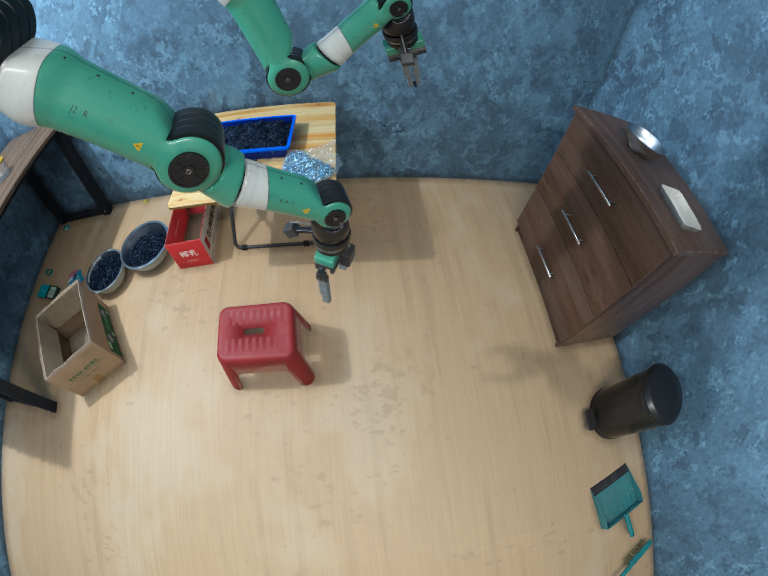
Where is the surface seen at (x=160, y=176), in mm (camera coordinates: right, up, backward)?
(-253, 126, -300)

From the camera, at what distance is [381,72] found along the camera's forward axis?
121.0cm

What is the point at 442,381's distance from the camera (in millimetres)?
1237

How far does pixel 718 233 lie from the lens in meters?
0.75

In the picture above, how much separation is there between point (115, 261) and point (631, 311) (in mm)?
2389

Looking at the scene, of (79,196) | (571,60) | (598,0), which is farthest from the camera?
(79,196)

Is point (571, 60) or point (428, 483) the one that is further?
point (571, 60)

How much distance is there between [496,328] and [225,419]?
1.17m

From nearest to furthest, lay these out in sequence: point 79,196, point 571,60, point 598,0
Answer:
point 598,0, point 571,60, point 79,196

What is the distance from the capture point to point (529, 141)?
1590mm

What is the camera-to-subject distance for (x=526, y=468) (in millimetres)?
1076

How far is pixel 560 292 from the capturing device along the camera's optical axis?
1273 millimetres

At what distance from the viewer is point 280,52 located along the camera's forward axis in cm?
46.4

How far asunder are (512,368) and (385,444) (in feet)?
1.99

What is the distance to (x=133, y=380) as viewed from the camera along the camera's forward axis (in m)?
1.09

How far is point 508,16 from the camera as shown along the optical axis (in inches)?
38.24

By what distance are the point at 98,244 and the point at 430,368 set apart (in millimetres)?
1928

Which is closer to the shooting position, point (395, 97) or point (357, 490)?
point (357, 490)

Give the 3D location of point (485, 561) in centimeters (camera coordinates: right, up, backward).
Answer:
(37.4, -100.9, -88.6)

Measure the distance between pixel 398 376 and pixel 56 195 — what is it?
2368mm

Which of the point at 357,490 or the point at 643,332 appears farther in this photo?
the point at 643,332

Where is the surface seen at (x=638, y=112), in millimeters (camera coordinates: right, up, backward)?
(1153, 795, -1035)

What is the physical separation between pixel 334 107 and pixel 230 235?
78.3 cm
